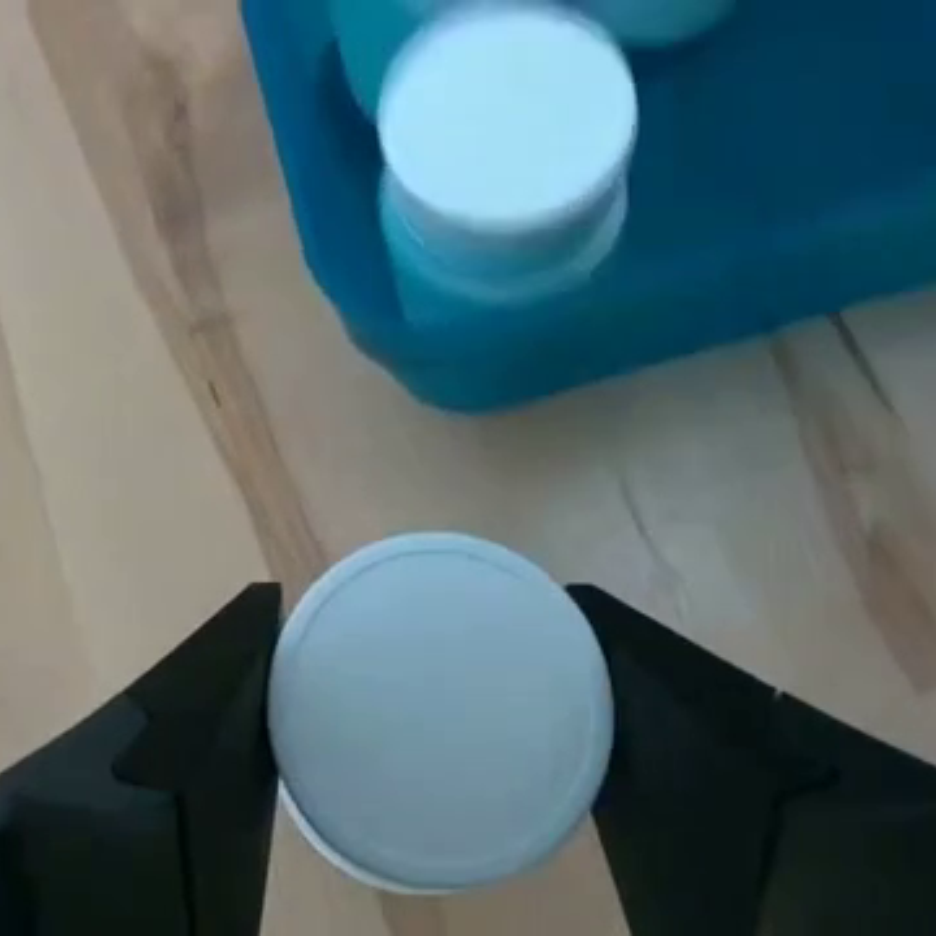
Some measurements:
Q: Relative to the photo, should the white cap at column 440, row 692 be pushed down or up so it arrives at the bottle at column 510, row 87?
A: Up.
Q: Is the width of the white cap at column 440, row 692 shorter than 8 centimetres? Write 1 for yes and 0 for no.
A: 1
